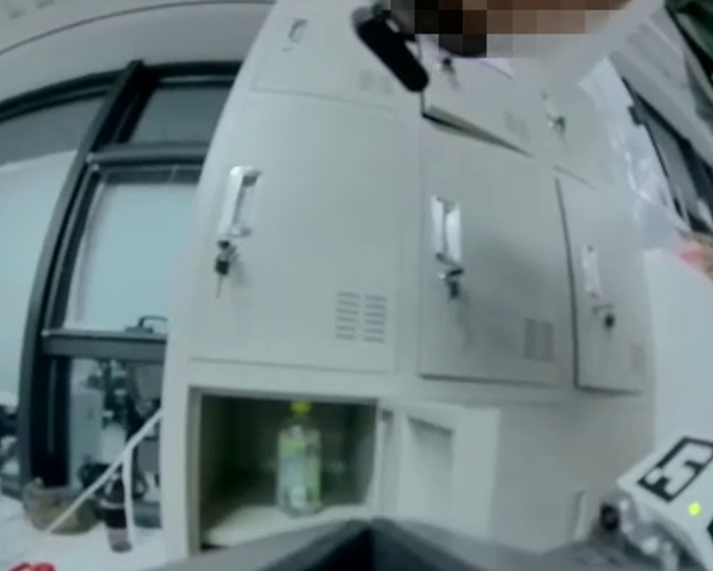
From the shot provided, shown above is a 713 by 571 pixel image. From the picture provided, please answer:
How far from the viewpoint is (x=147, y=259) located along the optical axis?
112.1cm

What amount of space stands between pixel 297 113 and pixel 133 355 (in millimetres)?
986

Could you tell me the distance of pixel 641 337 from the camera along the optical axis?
0.486 metres

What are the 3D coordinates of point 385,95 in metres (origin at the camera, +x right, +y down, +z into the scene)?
(0.049, -0.346, 0.531)

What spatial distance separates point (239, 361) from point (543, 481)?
483 millimetres

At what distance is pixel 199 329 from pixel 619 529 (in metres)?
0.432

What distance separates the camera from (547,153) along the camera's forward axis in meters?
0.578

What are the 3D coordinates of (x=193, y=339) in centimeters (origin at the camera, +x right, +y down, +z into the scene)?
(-19.8, 5.7, 33.8)

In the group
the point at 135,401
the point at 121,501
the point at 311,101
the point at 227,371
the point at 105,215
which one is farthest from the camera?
the point at 105,215

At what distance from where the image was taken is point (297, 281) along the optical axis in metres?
0.385

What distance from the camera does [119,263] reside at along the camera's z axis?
1091 mm

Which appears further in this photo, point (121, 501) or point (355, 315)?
point (121, 501)

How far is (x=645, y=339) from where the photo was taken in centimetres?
48.8

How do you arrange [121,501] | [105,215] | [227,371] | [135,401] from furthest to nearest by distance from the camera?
[105,215]
[135,401]
[121,501]
[227,371]

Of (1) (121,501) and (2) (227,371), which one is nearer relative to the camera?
(2) (227,371)

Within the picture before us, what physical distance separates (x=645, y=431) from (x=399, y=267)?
62.6 centimetres

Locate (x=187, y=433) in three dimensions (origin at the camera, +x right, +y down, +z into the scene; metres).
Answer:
(-0.206, 0.166, 0.302)

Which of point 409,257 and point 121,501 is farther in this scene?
point 121,501

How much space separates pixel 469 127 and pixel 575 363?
455 millimetres

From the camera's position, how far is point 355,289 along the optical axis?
1.296 ft

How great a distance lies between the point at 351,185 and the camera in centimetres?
44.8

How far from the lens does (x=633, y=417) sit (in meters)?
0.427

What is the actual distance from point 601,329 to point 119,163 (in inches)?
70.13
